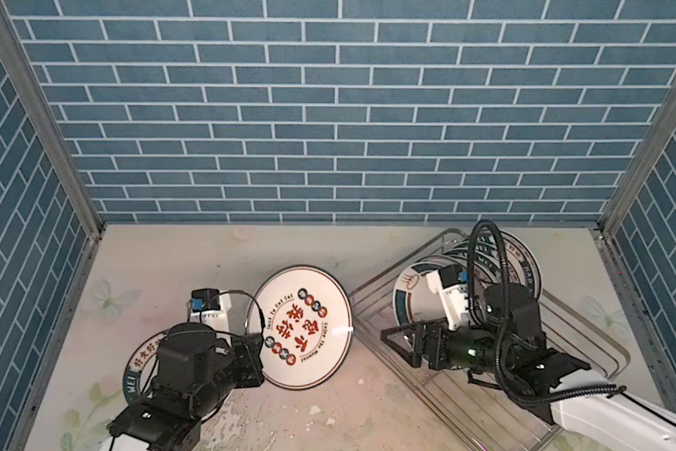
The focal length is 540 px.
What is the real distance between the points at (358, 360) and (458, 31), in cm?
60.5
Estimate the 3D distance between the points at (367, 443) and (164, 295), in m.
0.511
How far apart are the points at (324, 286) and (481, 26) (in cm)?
51.6
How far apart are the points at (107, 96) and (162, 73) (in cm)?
12.2
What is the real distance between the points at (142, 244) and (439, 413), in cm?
73.9
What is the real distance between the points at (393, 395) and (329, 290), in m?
0.236
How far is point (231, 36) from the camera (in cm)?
93.4
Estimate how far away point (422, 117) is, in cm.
105.3
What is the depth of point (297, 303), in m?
0.876
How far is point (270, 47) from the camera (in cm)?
94.6
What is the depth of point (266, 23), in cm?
91.6
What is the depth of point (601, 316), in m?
1.090
